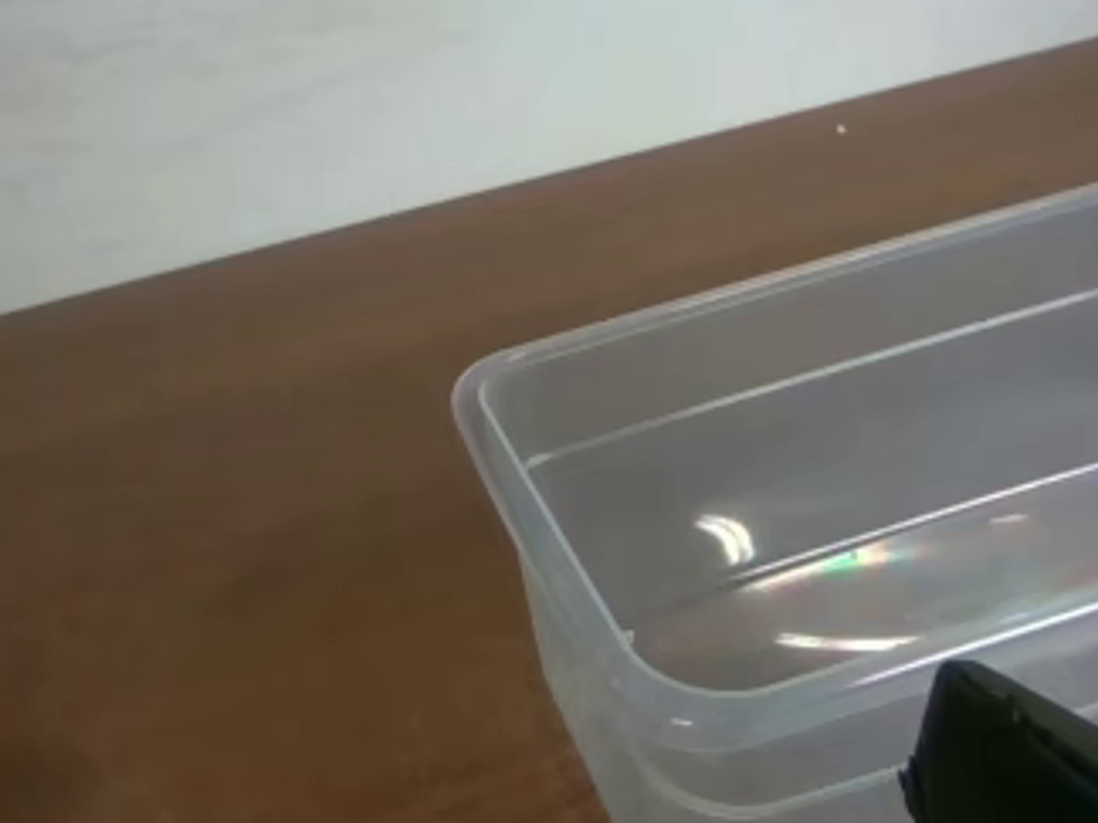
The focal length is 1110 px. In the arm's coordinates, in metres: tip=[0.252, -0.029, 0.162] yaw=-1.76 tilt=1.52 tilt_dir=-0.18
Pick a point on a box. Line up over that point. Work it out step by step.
Box: at (1055, 441)
Spot straight below the gripper: below the image
Offset right in the image ≈ 0.186 m
Offset up in the image ≈ 0.219 m
Image right, in the arm's axes = (cos(yaw), sin(yaw)) = (cos(-1.76), sin(-1.76)) = (-0.188, -0.982)
Image up, in the arm's axes = (-sin(yaw), cos(yaw)) = (0.982, -0.188)
Move = offset right × image right + offset up × image up = 0.186 × (-0.188, -0.982) + 0.219 × (0.982, -0.188) = (0.180, -0.224) m
Goal = tip + move = (0.252, -0.029) + (0.180, -0.224) = (0.432, -0.253) m
Length of the move = √(0.180² + (-0.224)²) = 0.287 m
Lined up before moving (within 0.02 m)? 0.287 ≥ 0.02, so no
